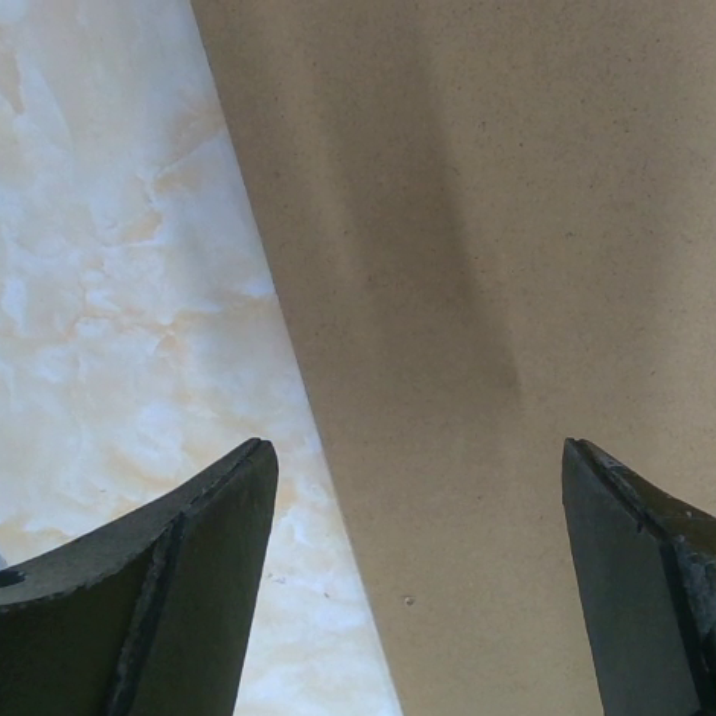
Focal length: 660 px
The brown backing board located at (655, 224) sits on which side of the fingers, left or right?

Easy: right.

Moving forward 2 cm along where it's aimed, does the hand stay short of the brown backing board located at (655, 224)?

yes

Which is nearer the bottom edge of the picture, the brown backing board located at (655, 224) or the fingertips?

The fingertips are closer to the bottom edge than the brown backing board located at (655, 224).

